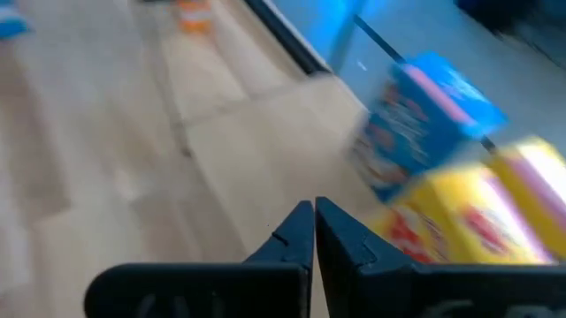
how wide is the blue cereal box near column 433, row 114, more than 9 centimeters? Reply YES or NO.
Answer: NO.
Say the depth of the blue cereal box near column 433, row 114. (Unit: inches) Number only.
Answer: 7.7
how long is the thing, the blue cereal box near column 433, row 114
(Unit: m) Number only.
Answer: 0.125
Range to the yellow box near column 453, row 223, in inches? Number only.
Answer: 6.0
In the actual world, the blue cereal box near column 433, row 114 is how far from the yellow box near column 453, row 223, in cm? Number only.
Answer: 8.0
